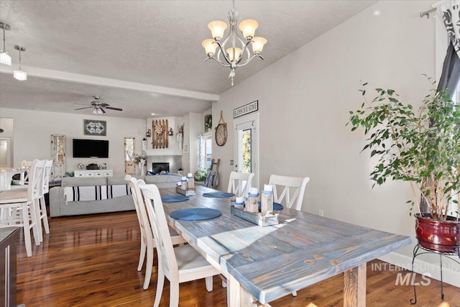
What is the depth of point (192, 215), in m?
1.613
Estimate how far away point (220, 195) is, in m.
2.414
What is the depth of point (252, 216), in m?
1.387
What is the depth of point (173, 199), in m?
2.164
